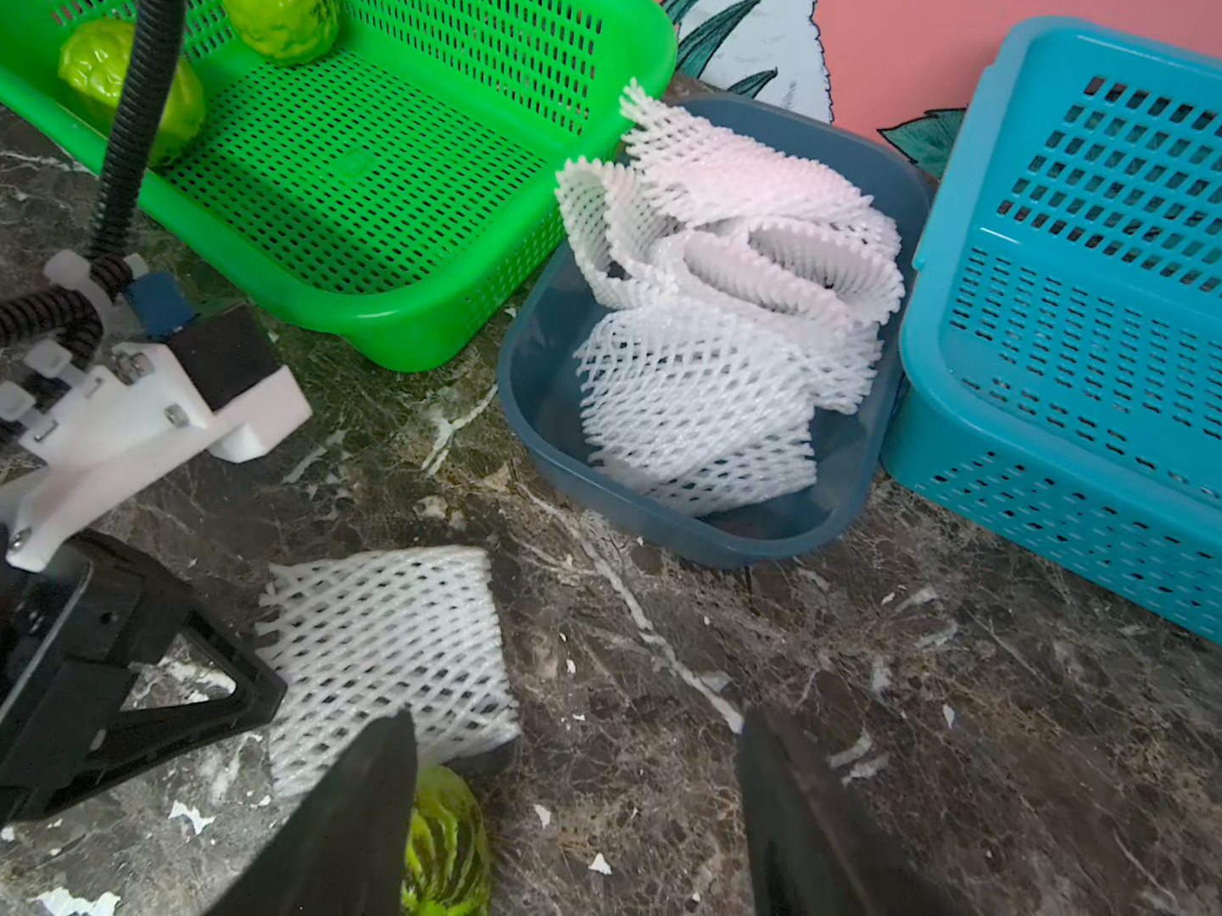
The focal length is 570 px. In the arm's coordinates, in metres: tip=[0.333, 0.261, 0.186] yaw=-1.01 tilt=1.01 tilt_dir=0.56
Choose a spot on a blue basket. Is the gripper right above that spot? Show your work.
Blue basket: pixel (1145, 412)
Where the gripper would land: (565, 777)
Error right in the picture ≈ 0.321 m
Error up in the picture ≈ 0.168 m
Picture right, in the arm's axes = (cos(yaw), sin(yaw)) = (cos(-1.01), sin(-1.01)) = (0.532, -0.847)
Picture up, in the arm's axes = (-sin(yaw), cos(yaw)) = (0.847, 0.532)
Move = error right · picture right + error up · picture up = 0.321 · (0.532, -0.847) + 0.168 · (0.847, 0.532) = (0.313, -0.183) m
Target = tip + move = (0.333, 0.261) + (0.313, -0.183) = (0.646, 0.078) m
Length of the move = √(0.313² + (-0.183)²) = 0.363 m
Lined up (within 0.02 m)? 0.363 ≥ 0.02, so no
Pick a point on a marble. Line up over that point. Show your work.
Marble: pixel (1094, 769)
Where the gripper would land: (565, 777)
Error right in the picture ≈ 0.228 m
Error up in the picture ≈ 0.006 m
Picture right, in the arm's axes = (cos(yaw), sin(yaw)) = (cos(-1.01), sin(-1.01)) = (0.532, -0.847)
Picture up, in the arm's axes = (-sin(yaw), cos(yaw)) = (0.847, 0.532)
Move = error right · picture right + error up · picture up = 0.228 · (0.532, -0.847) + 0.006 · (0.847, 0.532) = (0.126, -0.190) m
Target = tip + move = (0.333, 0.261) + (0.126, -0.190) = (0.459, 0.071) m
Length of the move = √(0.126² + (-0.190)²) = 0.228 m
Lined up to begin with (within 0.02 m)? 0.228 ≥ 0.02, so no
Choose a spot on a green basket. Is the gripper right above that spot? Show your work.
Green basket: pixel (359, 186)
Where the gripper would land: (565, 777)
Error right in the picture ≈ -0.143 m
Error up in the picture ≈ 0.317 m
Picture right, in the arm's axes = (cos(yaw), sin(yaw)) = (cos(-1.01), sin(-1.01)) = (0.532, -0.847)
Picture up, in the arm's axes = (-sin(yaw), cos(yaw)) = (0.847, 0.532)
Move = error right · picture right + error up · picture up = -0.143 · (0.532, -0.847) + 0.317 · (0.847, 0.532) = (0.192, 0.290) m
Target = tip + move = (0.333, 0.261) + (0.192, 0.290) = (0.525, 0.551) m
Length of the move = √(0.192² + 0.290²) = 0.348 m
Lined up (within 0.02 m)? 0.348 ≥ 0.02, so no
